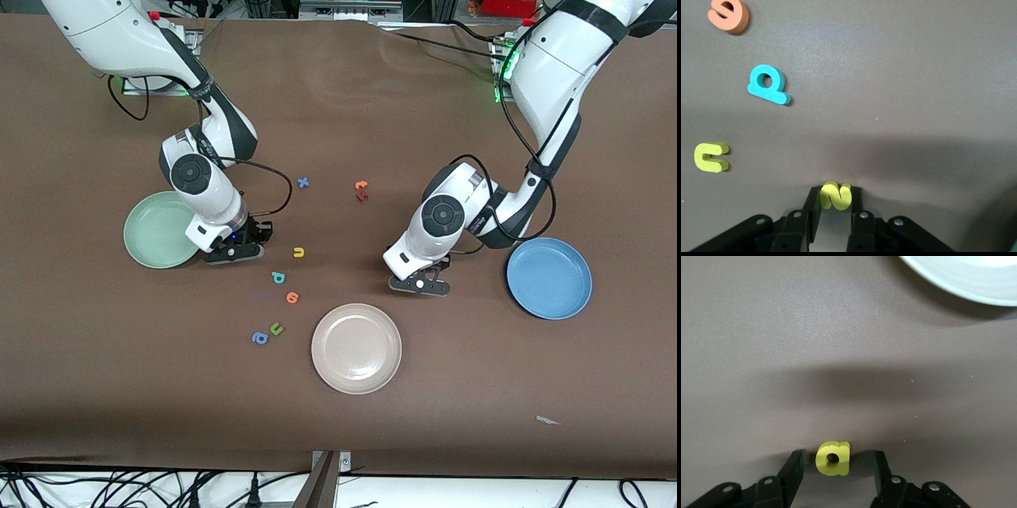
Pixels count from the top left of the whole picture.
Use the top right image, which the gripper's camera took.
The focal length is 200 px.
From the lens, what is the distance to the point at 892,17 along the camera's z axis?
0.142 meters

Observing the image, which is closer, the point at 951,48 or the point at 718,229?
the point at 951,48

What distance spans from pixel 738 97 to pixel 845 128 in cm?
8.9

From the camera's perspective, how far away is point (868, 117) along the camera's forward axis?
15.1cm

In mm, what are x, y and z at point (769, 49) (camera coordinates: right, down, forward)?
(-61, -59, 154)

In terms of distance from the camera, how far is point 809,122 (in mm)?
157

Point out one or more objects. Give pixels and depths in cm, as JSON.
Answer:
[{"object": "teal letter", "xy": [768, 84], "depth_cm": 15.7}, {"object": "orange letter", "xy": [729, 13], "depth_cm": 14.6}]

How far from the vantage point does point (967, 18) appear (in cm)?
13.7

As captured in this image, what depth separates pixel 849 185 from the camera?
158 millimetres

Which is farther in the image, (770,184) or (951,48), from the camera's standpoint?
(770,184)

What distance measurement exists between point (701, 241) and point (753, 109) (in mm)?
131

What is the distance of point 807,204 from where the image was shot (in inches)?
5.22

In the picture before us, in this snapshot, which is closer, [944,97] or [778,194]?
[944,97]

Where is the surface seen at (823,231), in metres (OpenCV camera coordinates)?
(-0.022, 0.086, 0.166)

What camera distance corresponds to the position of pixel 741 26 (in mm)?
149

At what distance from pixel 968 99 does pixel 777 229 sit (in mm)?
149

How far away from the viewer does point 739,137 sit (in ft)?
0.540

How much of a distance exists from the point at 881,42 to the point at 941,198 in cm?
12.3
